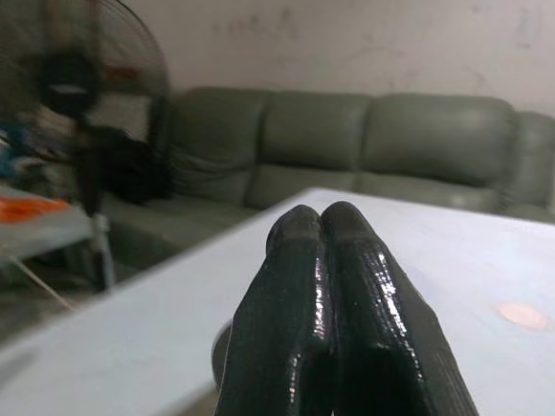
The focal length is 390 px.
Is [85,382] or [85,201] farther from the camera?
[85,201]

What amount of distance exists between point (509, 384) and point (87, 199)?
1.039m

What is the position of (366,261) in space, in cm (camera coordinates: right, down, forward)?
(1.6, 1.0, 6.9)

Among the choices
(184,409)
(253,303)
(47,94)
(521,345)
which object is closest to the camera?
(253,303)

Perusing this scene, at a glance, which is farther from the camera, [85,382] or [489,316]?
[489,316]

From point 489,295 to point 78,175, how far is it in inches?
38.79

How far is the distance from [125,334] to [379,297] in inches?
13.00

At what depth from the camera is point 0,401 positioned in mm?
267

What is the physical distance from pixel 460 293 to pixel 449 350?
1.377ft

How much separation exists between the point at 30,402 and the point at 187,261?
0.237 m

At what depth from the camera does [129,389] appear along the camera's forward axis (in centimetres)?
28.0

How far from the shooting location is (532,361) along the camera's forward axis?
0.326 metres

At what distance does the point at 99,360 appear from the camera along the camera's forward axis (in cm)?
30.9

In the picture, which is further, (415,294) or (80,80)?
(80,80)

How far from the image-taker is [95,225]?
3.607 feet

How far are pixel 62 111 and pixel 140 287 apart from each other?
2.139 feet

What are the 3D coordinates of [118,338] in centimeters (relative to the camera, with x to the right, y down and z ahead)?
(-13.6, 11.1, 33.6)

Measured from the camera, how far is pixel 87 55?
2.948 feet

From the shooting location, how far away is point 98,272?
1.144m

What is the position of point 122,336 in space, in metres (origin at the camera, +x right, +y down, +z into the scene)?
(-0.134, 0.110, 0.339)

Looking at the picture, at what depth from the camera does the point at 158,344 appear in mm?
330

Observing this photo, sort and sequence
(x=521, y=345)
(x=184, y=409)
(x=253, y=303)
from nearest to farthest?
(x=253, y=303), (x=184, y=409), (x=521, y=345)

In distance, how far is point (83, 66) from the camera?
0.887 m
